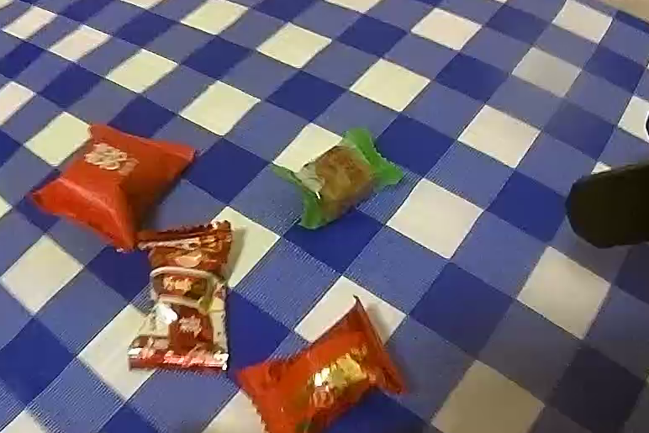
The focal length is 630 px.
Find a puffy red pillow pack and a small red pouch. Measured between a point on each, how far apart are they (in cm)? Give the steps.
Puffy red pillow pack: at (115, 178), depth ≈ 22.6 cm
Small red pouch: at (318, 377), depth ≈ 18.3 cm
Gap across the image ≈ 9.7 cm
Depth gap = 22.6 − 18.3 = 4.3 cm
Distance = √(gap across the image² + depth gap²) = √(9.7² + 4.3²) = 10.6 cm
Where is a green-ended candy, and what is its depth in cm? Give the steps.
Location: (337, 175)
Edges: (324, 152), (356, 206)
Apparent size = √((356 − 324)² + (206 − 152)²) = 63 px
Physical size ≈ 2.4 cm
Distance = focal length × physical size ÷ apparent size = 630 × 2.4 ÷ 63 = 24.0 cm
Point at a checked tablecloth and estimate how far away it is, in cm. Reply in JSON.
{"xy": [430, 39], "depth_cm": 27.8}
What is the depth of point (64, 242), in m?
0.25
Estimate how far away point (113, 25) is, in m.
0.33
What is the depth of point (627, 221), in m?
0.13
